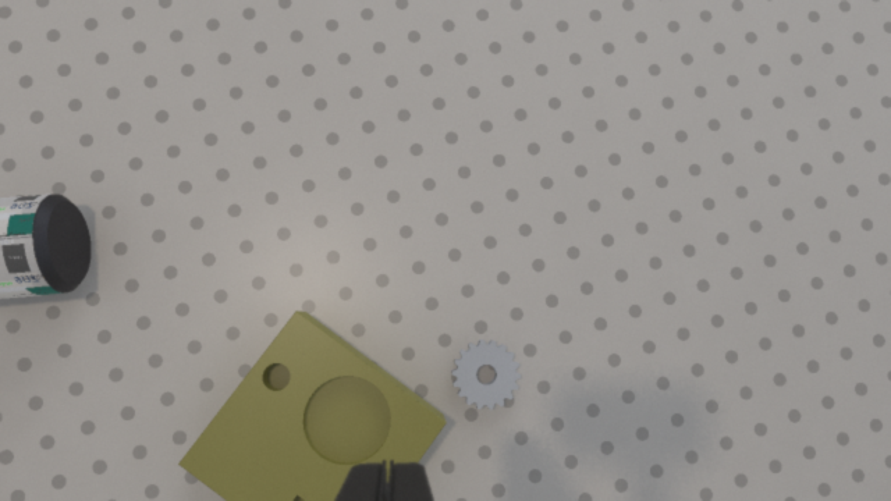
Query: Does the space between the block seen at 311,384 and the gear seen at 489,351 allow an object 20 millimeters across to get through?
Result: no
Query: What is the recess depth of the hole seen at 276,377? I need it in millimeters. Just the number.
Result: 11
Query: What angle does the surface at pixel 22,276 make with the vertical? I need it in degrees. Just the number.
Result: 46
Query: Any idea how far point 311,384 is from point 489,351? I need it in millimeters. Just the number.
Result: 101
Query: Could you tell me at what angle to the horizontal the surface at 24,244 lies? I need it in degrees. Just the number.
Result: 7
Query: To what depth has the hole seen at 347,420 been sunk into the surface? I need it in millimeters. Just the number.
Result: 6
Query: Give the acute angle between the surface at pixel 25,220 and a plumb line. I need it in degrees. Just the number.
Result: 70
